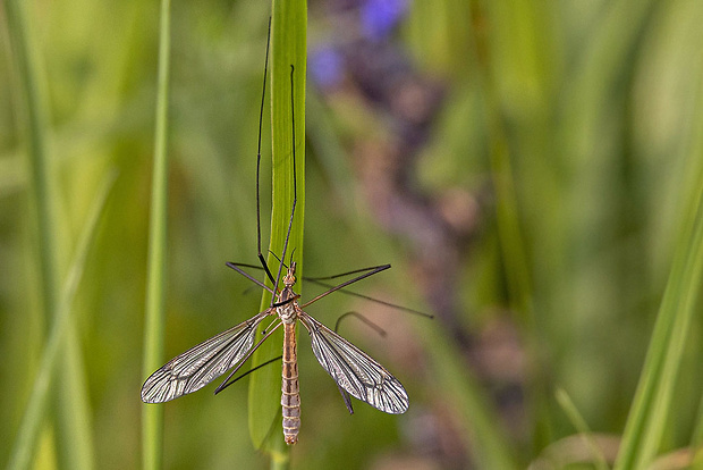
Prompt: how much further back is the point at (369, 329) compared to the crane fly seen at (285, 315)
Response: 6.0 centimetres

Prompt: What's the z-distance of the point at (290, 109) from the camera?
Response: 11.2 centimetres

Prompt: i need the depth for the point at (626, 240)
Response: 20.6 centimetres

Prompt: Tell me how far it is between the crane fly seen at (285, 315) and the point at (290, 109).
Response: 3.9 centimetres

